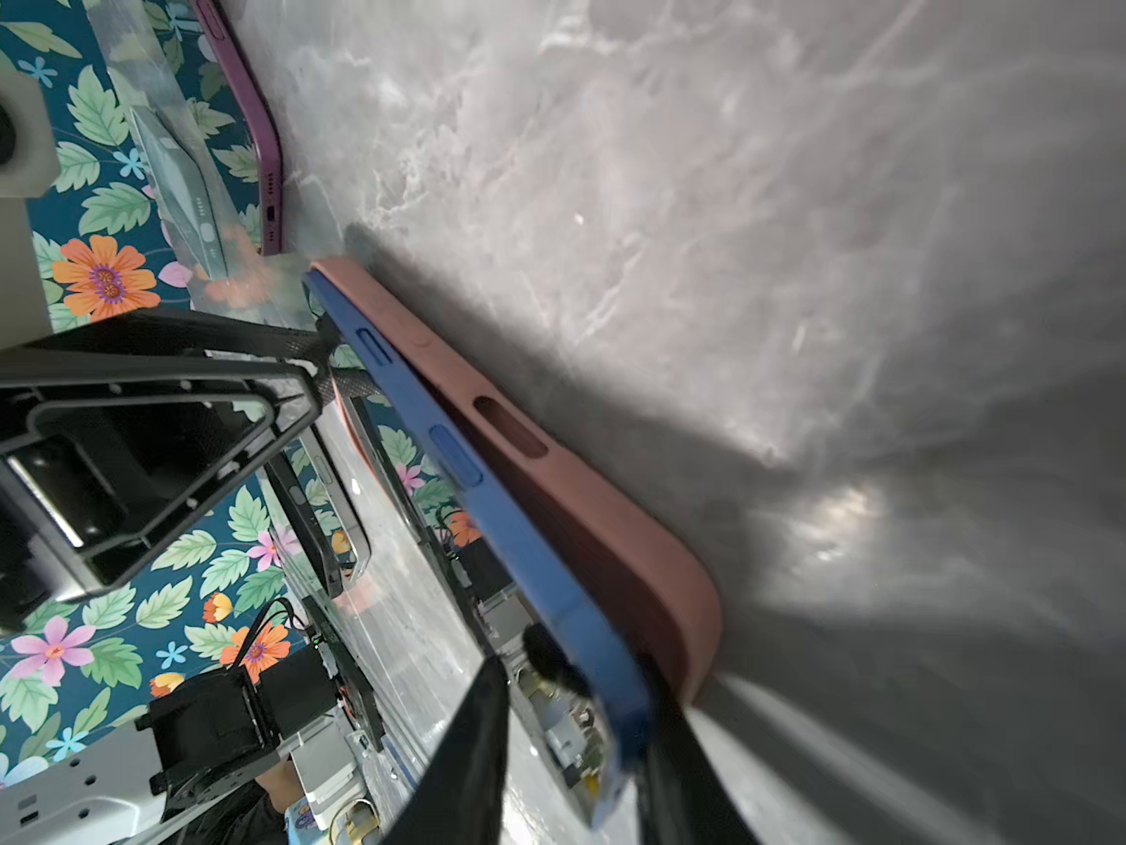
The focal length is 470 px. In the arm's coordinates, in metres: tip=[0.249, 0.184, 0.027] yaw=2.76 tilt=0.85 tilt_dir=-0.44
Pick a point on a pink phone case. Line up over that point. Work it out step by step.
Pink phone case: at (640, 573)
Spot straight below the gripper: (624, 624)
Offset right in the image ≈ 0.012 m
Offset up in the image ≈ 0.030 m
Image right, in the arm's axes = (cos(yaw), sin(yaw)) = (cos(2.76), sin(2.76)) = (-0.928, 0.372)
Image up, in the arm's axes = (-sin(yaw), cos(yaw)) = (-0.372, -0.928)
Move = offset right × image right + offset up × image up = 0.012 × (-0.928, 0.372) + 0.030 × (-0.372, -0.928) = (-0.022, -0.023) m
New position = tip + move = (0.249, 0.184) + (-0.022, -0.023) = (0.227, 0.161) m
Length of the move = √((-0.022)² + (-0.023)²) = 0.032 m
Lined up already (within 0.02 m)? 0.032 ≥ 0.02, so no
